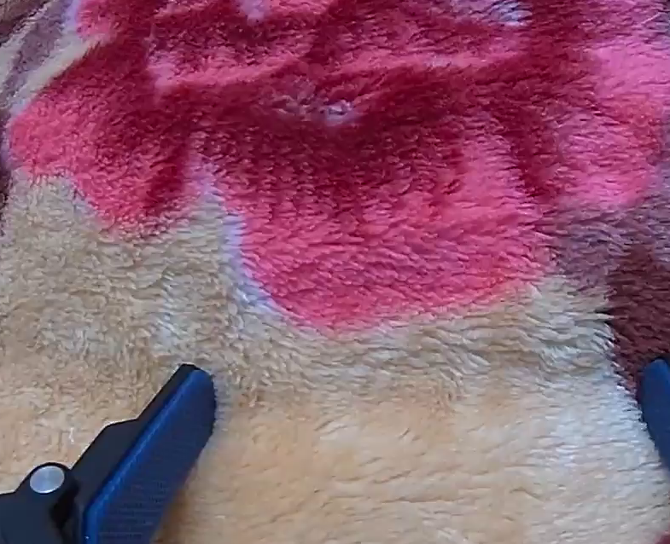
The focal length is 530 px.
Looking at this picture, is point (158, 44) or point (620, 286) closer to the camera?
point (620, 286)

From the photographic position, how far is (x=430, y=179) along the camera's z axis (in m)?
0.12

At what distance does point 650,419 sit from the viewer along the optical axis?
0.09 m

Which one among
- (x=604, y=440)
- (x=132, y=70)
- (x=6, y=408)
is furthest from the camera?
(x=132, y=70)

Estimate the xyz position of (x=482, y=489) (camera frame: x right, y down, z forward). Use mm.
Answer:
(28, 44, 95)

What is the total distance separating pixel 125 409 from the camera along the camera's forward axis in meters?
0.11

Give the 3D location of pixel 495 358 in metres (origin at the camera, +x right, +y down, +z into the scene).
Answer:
(0.033, 0.019, 0.106)

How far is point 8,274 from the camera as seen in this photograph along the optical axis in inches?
5.19

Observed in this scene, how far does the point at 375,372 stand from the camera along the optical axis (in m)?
0.11

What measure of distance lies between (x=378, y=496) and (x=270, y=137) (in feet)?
0.29

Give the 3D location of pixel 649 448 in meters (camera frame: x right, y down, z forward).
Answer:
(0.065, 0.040, 0.093)

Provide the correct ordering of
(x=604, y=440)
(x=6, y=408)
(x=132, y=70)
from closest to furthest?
(x=604, y=440) < (x=6, y=408) < (x=132, y=70)

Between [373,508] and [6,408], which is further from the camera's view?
[6,408]

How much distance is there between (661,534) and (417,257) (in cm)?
8.1

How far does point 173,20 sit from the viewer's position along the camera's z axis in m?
0.15

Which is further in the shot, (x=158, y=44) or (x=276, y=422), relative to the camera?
(x=158, y=44)

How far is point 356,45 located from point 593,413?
0.359 ft

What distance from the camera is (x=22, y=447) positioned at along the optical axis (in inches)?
4.47

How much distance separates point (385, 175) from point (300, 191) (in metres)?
0.02

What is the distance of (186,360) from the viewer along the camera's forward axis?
0.381ft

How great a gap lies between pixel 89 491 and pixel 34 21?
0.18 metres

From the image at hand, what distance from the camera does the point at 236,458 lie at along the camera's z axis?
107 mm
